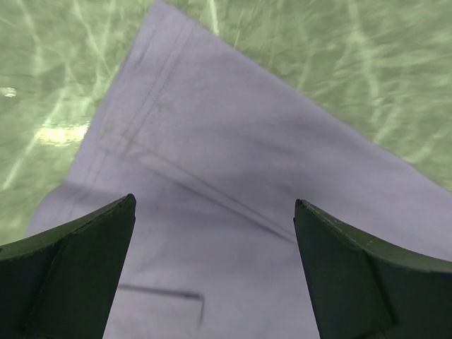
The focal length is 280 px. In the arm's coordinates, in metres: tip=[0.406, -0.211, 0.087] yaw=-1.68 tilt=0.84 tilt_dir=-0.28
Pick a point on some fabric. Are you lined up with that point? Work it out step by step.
Fabric: at (217, 146)
Spot straight below the gripper: (202, 189)
Gap right in the image ≈ 0.010 m
Gap up in the image ≈ 0.033 m
Image right, in the arm's axes = (cos(yaw), sin(yaw)) = (cos(-1.68), sin(-1.68)) = (-0.109, -0.994)
Image up, in the arm's axes = (-sin(yaw), cos(yaw)) = (0.994, -0.109)
Move = gap right · image right + gap up · image up = 0.010 · (-0.109, -0.994) + 0.033 · (0.994, -0.109) = (0.032, -0.014) m
New position = tip + move = (0.406, -0.211) + (0.032, -0.014) = (0.438, -0.225) m
Distance to move = √(0.032² + (-0.014)²) = 0.035 m
Lined up (within 0.02 m)? 0.035 ≥ 0.02, so no
